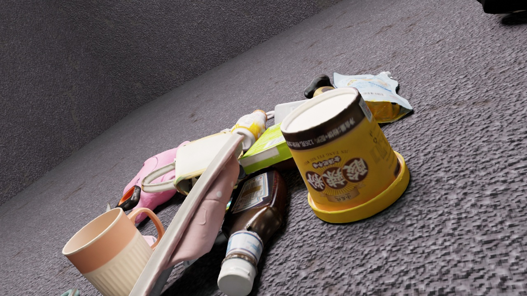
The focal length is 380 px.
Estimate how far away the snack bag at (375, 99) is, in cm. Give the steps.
Opposite edges: (334, 72), (393, 121)
Actual size ≈ 12.7 cm
Size in the image = √((393 − 334)² + (121 − 72)²) = 77 px
Distance from the camera = focal length × actual size ÷ size in the image = 380 × 12.7 ÷ 77 = 62.7 cm
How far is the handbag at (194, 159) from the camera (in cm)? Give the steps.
Opposite edges: (154, 192), (228, 131)
Actual size ≈ 17.0 cm
Size in the image = √((228 − 154)² + (192 − 131)²) = 96 px
Distance from the camera = focal length × actual size ÷ size in the image = 380 × 17.0 ÷ 96 = 67.3 cm
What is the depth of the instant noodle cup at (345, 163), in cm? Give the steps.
Opposite edges: (315, 96), (374, 214)
Actual size ≈ 14.9 cm
Size in the image = √((374 − 315)² + (214 − 96)²) = 132 px
Distance from the camera = focal length × actual size ÷ size in the image = 380 × 14.9 ÷ 132 = 42.9 cm
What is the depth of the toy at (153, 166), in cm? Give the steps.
Opposite edges: (123, 193), (189, 141)
Actual size ≈ 17.2 cm
Size in the image = √((189 − 123)² + (193 − 141)²) = 84 px
Distance from the camera = focal length × actual size ÷ size in the image = 380 × 17.2 ÷ 84 = 77.8 cm
